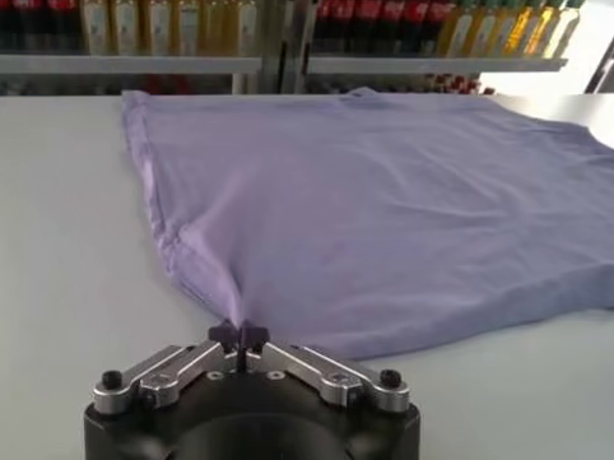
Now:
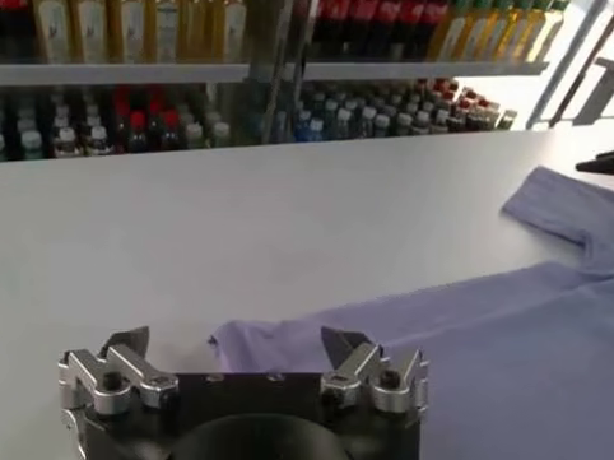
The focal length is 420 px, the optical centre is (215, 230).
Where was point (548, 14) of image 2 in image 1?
[562, 12]
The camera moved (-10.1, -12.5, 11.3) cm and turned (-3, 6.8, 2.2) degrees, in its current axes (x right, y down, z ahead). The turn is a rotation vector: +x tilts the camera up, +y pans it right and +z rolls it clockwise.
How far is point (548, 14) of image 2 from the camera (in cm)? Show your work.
In image 1: (562, 12)
Lens distortion: small
Without the rotation = (562, 12) rotated by (3, -6.8, -2.2) degrees = (485, -8)
Shift in x = 485 - 548 = -63 px
Pixels from centre = 485 - 215 = 270 px
Depth = (focal length * move right - pixels from centre * move ahead) / shift = (420 * (-10.1) - 270 * 11.3) / (-63) = (-4242 - 3051) / (-63) = -7293 / (-63) = 115.8 cm
